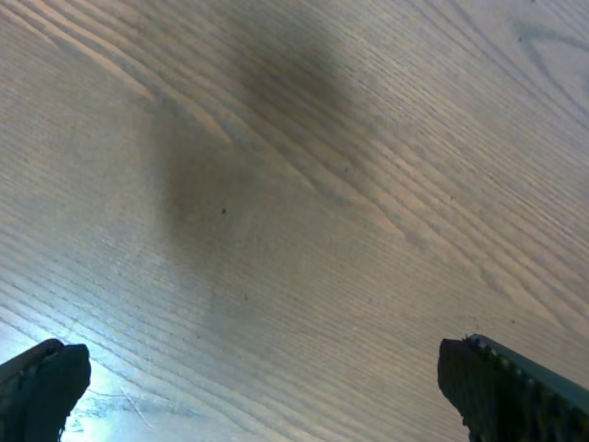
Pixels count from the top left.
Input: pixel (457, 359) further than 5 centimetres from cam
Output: yes
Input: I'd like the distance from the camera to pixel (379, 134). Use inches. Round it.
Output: 13 inches
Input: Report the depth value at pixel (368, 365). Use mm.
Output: 314 millimetres
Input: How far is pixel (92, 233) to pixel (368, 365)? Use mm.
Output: 226 millimetres
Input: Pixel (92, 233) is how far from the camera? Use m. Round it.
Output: 0.26 metres
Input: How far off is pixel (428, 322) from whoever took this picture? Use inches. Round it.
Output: 13 inches
